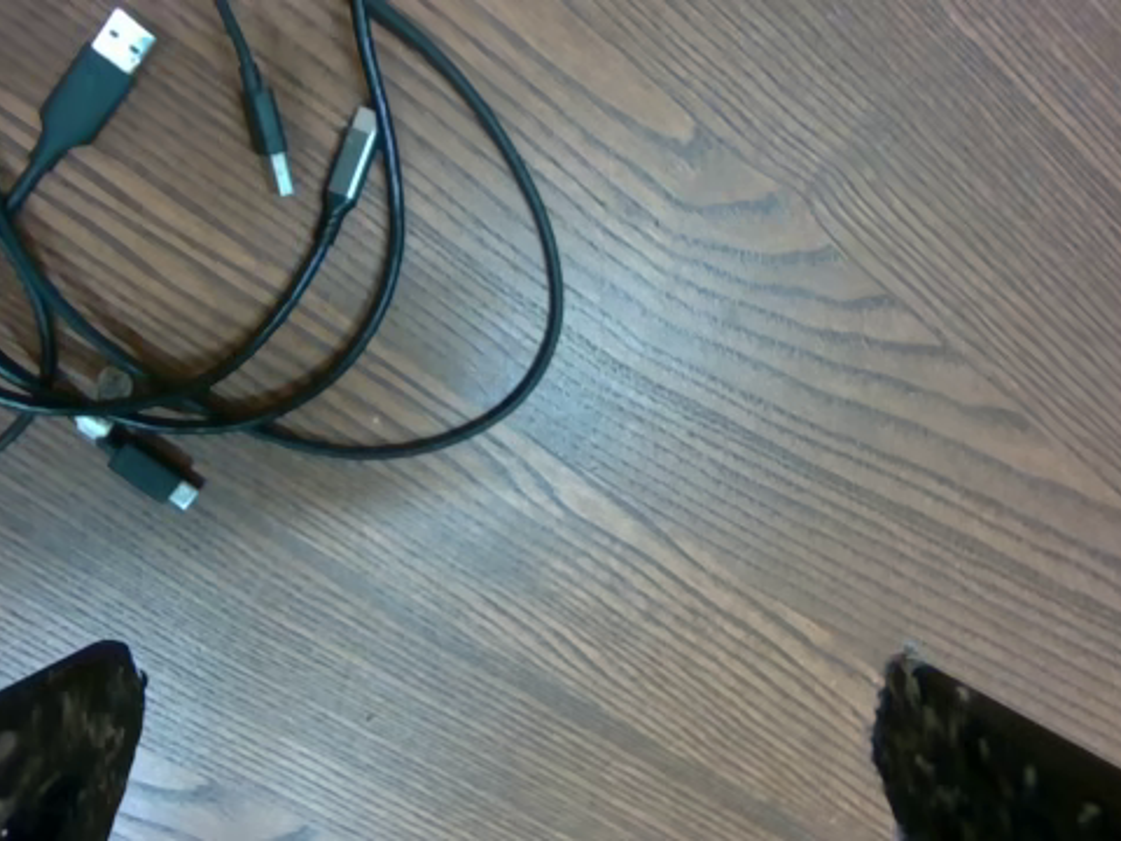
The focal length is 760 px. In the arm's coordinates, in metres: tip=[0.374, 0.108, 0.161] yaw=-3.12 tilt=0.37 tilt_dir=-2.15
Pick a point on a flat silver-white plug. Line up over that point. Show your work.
Flat silver-white plug: pixel (120, 43)
Spot straight below the gripper: (409, 446)
Offset right in the picture ≈ -0.081 m
Offset up in the picture ≈ 0.120 m
Picture right, in the arm's axes = (cos(yaw), sin(yaw)) = (cos(-3.12), sin(-3.12)) = (-1.000, -0.022)
Picture up, in the arm's axes = (-sin(yaw), cos(yaw)) = (0.022, -1.000)
Move = offset right * picture right + offset up * picture up = -0.081 * (-1.000, -0.022) + 0.120 * (0.022, -1.000) = (0.084, -0.118) m
Goal = tip + move = (0.374, 0.108) + (0.084, -0.118) = (0.458, -0.010) m
Length of the move = sqrt(0.084^2 + (-0.118)^2) = 0.145 m
Lined up before the move (within 0.02 m)? 0.145 >= 0.02, so no
